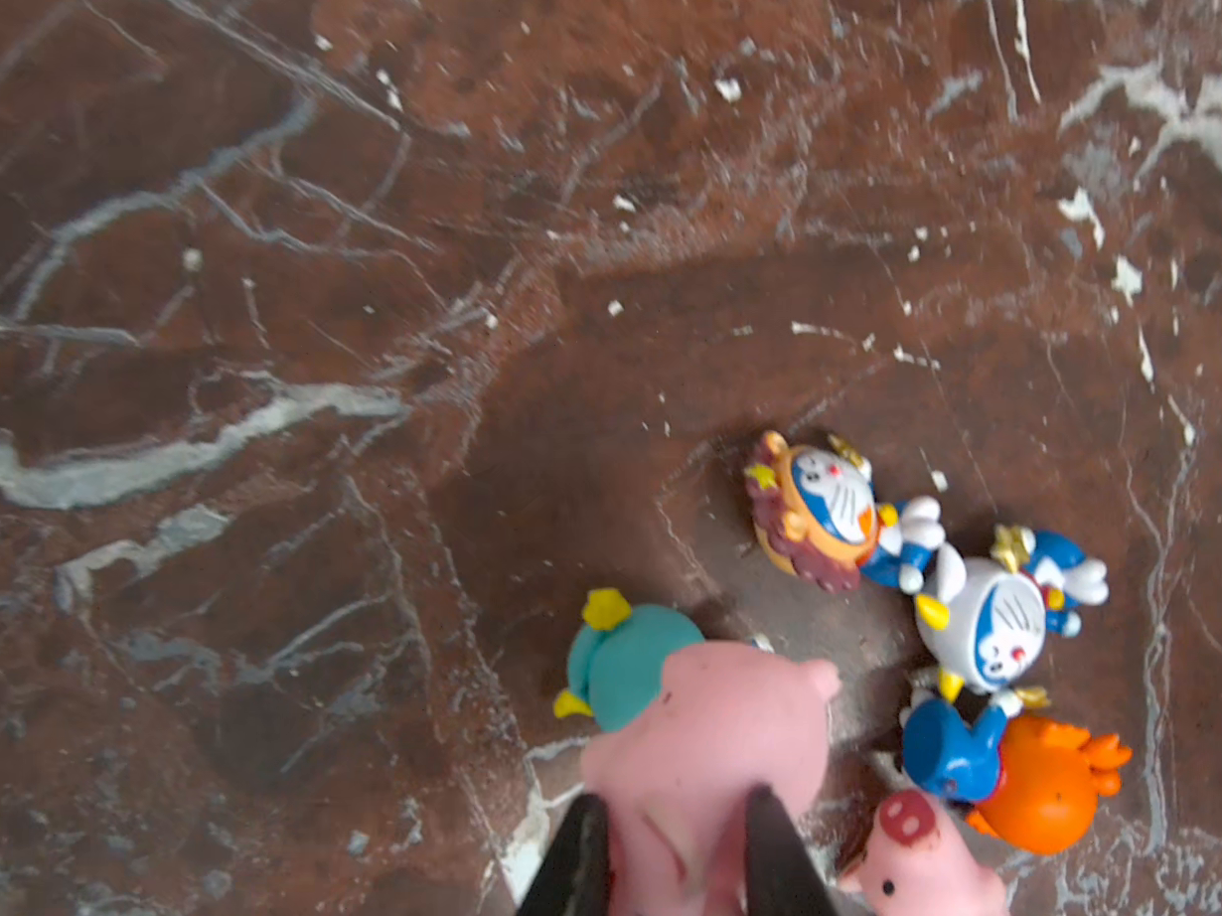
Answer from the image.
- For the orange-capped figurine at 1061,763 to end up horizontally centred in the image, which way sideways does it need to move?
(A) right
(B) left
- (B) left
- To reach the orange-capped figurine at 1061,763, which way would the pink pig at 729,730 need to slide across the image, right or left?
(A) left
(B) right
- (B) right
- Does the width of the orange-capped figurine at 1061,763 exceed 5 cm?
(A) Yes
(B) No
- (B) No
- With respect to the orange-capped figurine at 1061,763, where is the pink pig at 729,730 in depth from the camera: closer or farther?
(A) farther
(B) closer
- (B) closer
- If the orange-capped figurine at 1061,763 were picked up and set down at the teal-capped figurine at 631,635, which way would it have moved across the image: left or right?
(A) right
(B) left
- (B) left
- Looking at the pink pig at 729,730, would the teal-capped figurine at 631,635 have to come closer to the camera or go farther from it to end up there?
(A) closer
(B) farther
- (A) closer
